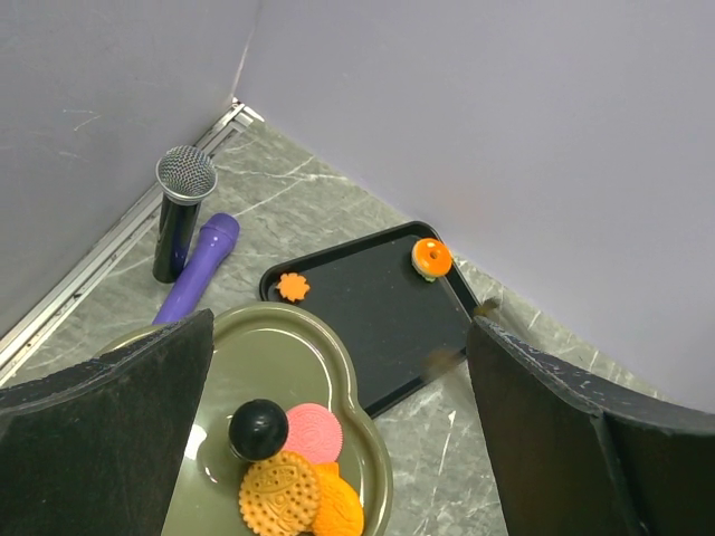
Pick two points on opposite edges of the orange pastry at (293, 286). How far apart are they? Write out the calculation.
Real size ≈ 4.0 cm
Edges: (280, 280), (306, 293)
Size in the image = √((306 − 280)² + (293 − 280)²) = 29 px
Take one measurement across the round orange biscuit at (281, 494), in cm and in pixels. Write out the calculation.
Real size ≈ 4.7 cm
Edges: (239, 494), (320, 494)
Size in the image = 320 − 239 = 81 px
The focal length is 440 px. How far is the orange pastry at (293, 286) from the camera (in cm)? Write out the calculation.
Distance = focal length × real size / size in the image = 440 × 4.0 / 29 = 60.7 cm
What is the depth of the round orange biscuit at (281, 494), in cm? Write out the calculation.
Distance = focal length × real size / size in the image = 440 × 4.7 / 81 = 25.5 cm
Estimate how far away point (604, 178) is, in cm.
61.0
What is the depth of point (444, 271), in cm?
72.3
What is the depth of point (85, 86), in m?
0.365
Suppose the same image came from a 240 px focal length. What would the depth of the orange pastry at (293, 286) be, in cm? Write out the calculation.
Distance = focal length × real size / size in the image = 240 × 4.0 / 29 = 33.1 cm
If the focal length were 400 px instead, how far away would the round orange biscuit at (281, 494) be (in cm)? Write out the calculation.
Distance = focal length × real size / size in the image = 400 × 4.7 / 81 = 23.2 cm
